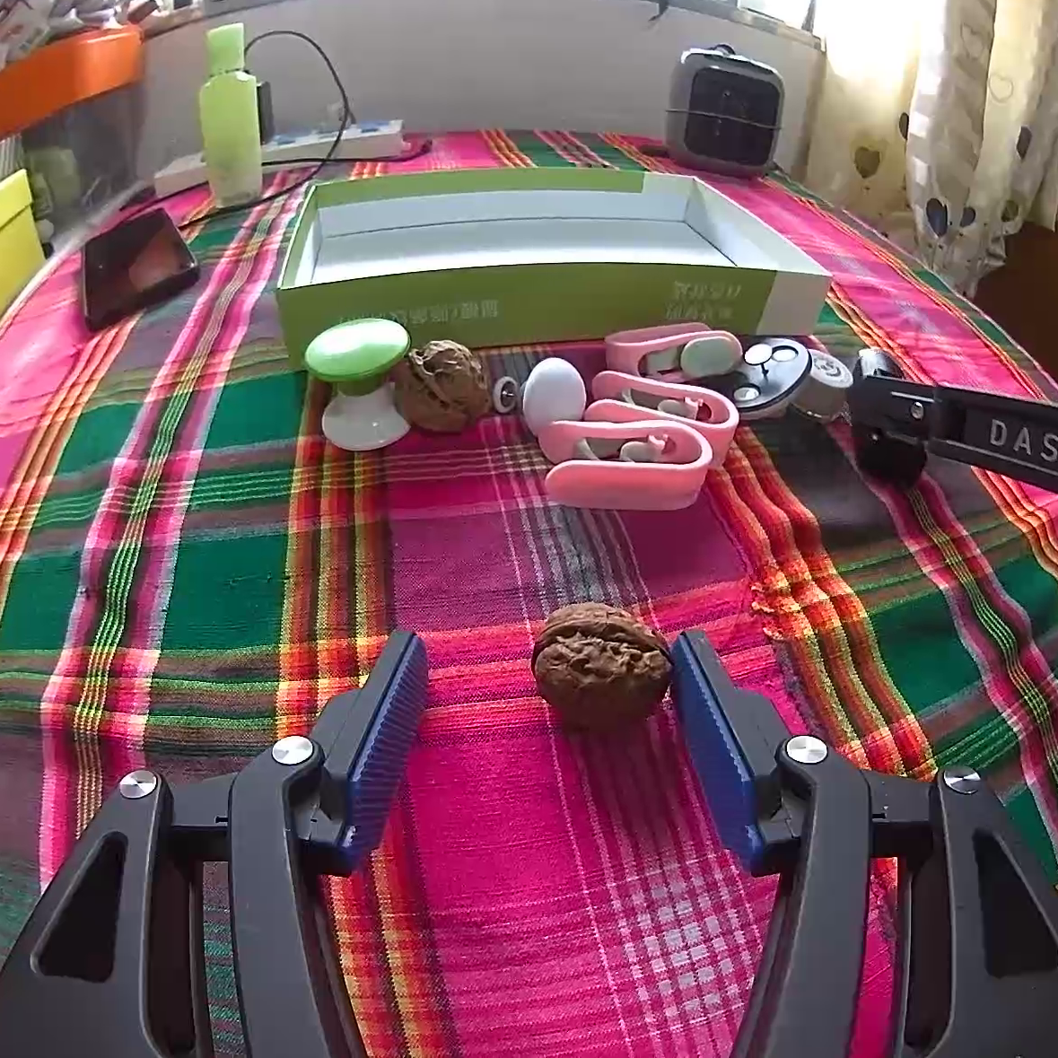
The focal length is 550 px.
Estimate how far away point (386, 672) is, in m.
0.10
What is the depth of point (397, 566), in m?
0.14
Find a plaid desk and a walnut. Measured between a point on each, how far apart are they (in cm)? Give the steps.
Plaid desk: at (98, 520), depth: about 13.9 cm
Walnut: at (603, 665), depth: about 10.1 cm
Difference across the image: about 16.2 cm
Depth difference = 13.9 - 10.1 = 3.8 cm
Total distance = sqrt(difference across the image^2 + depth difference^2) = sqrt(16.2^2 + 3.8^2) = 16.6 cm
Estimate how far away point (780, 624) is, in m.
0.14
